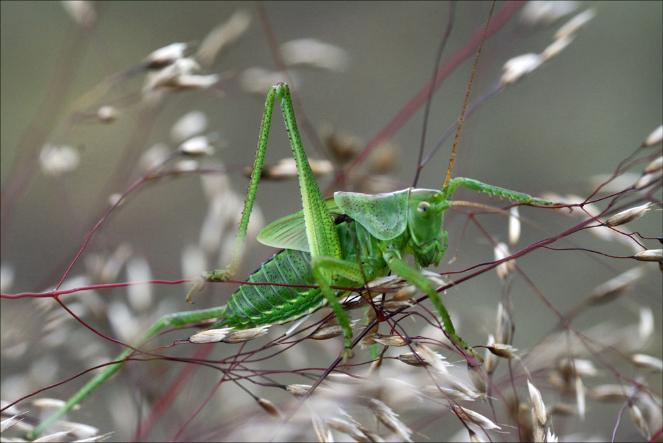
(1) What's the distance from my viewpoint to the green katydid @ x=325, y=250?
[A] 0.2 inches
[B] 0.5 inches
[C] 2.4 inches
[D] 1.1 inches
Solution: [C] 2.4 inches
(2) From this vantage point, how far off is point x=303, y=304?
[A] 8.7 inches
[B] 16.5 inches
[C] 4.6 inches
[D] 2.4 inches
Solution: [D] 2.4 inches
(3) What is the depth value of point x=376, y=228?
[A] 2.5 inches
[B] 1.5 inches
Solution: [A] 2.5 inches
(4) Report the point-to-point distance between the green katydid @ x=325, y=250 and point x=366, y=246. Give it in inches.
Solution: 0.2 inches
(5) What's the camera depth reading for point x=366, y=246?
[A] 2.5 inches
[B] 1.5 inches
Solution: [A] 2.5 inches
(6) Range to point x=564, y=370?
[A] 2.5 inches
[B] 4.3 inches
Solution: [A] 2.5 inches
